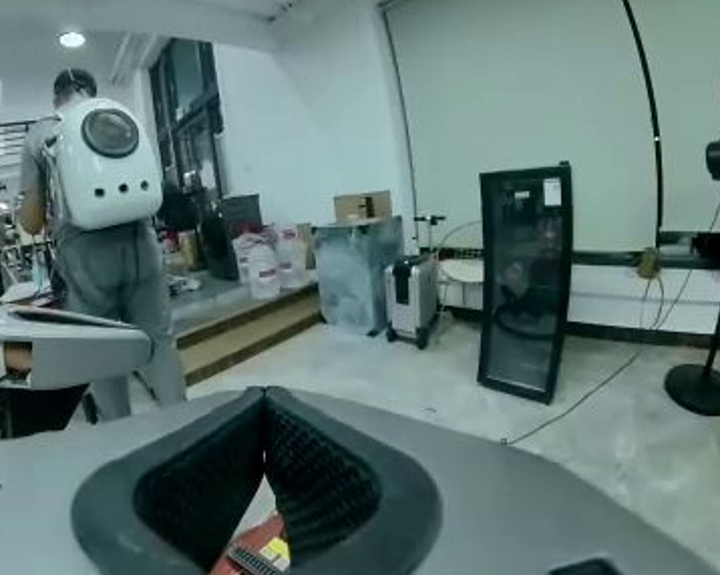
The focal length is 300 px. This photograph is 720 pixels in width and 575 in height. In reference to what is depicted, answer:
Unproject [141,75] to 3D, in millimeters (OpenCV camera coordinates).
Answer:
(-4378, -4506, 4271)

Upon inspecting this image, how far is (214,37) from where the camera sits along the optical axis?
77.19 inches

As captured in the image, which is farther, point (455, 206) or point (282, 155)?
point (282, 155)

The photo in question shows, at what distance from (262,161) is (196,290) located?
1.698 m

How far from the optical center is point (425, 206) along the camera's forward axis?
2.554 metres

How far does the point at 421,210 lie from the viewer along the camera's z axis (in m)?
2.576

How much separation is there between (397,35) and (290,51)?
43.70 inches

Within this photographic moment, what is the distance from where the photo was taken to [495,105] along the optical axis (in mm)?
1981

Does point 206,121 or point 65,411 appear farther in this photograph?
point 206,121

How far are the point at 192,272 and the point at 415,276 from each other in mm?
2894

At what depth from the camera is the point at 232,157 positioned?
350.6 centimetres

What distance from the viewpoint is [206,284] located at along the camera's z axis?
2.864m

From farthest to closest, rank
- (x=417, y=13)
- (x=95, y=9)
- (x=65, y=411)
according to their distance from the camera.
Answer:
1. (x=417, y=13)
2. (x=95, y=9)
3. (x=65, y=411)

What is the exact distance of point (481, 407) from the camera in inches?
59.93

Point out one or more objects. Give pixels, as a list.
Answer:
- white backpack (101,167)

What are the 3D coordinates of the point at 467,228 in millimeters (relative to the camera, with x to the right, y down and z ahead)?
(854, -443, 2409)

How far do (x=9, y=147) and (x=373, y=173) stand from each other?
716.9 cm

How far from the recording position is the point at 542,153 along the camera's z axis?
1951 mm
